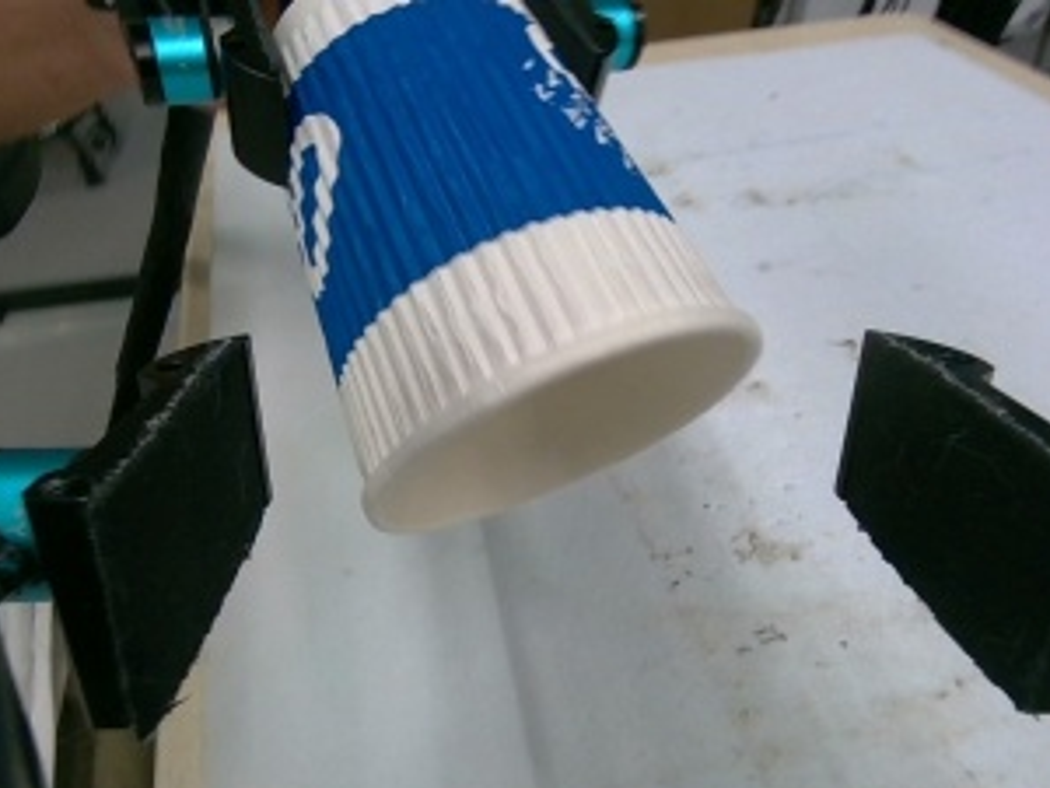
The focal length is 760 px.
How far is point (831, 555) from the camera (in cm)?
24.1
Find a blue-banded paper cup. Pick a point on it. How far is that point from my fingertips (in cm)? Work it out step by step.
Where the fingertips would meet: pixel (553, 463), depth ≈ 11.2 cm
Blue-banded paper cup: pixel (537, 334), depth ≈ 10.6 cm
Ahead = object depth - fingertip depth = 10.6 - 11.2 = -0.6 cm
Right of the fingertips ≈ -0.3 cm
Down from the fingertips ≈ -1.8 cm
Straight-line distance = √(ahead² + right² + down²) = √((-0.6)² + (-0.3)² + (-1.8)²) = 1.9 cm
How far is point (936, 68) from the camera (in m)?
0.512
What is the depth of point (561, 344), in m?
0.105
